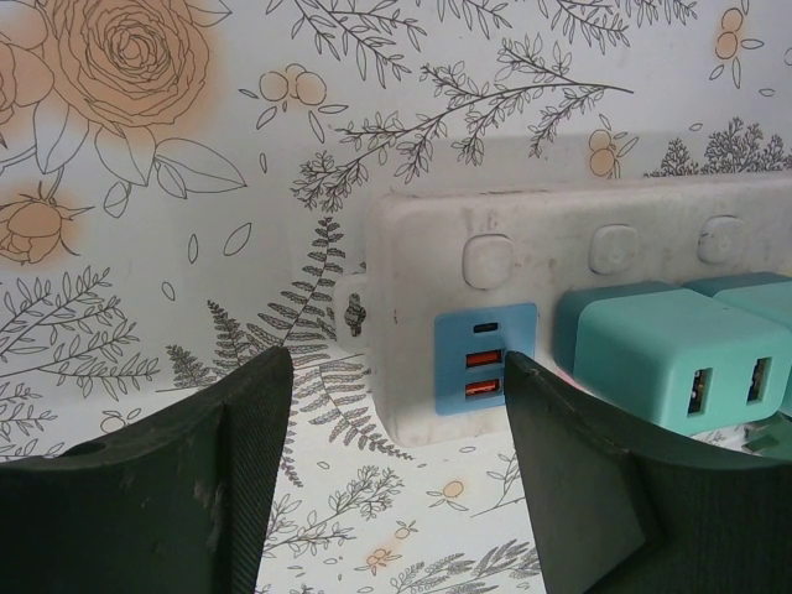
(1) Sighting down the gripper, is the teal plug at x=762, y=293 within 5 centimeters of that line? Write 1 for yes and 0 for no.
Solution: 0
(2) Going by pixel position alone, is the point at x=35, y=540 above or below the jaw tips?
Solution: In the photo, the point at x=35, y=540 is below the jaw tips.
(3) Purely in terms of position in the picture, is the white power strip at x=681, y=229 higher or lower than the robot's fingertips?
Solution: In the picture, the white power strip at x=681, y=229 appears higher than the robot's fingertips.
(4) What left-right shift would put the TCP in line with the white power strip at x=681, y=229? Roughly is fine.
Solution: 9 centimeters to the right or so.
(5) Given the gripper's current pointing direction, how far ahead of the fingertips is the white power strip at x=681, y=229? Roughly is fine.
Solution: The white power strip at x=681, y=229 is 3 centimeters ahead.
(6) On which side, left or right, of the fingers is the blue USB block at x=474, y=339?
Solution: Pretty sure it's right.
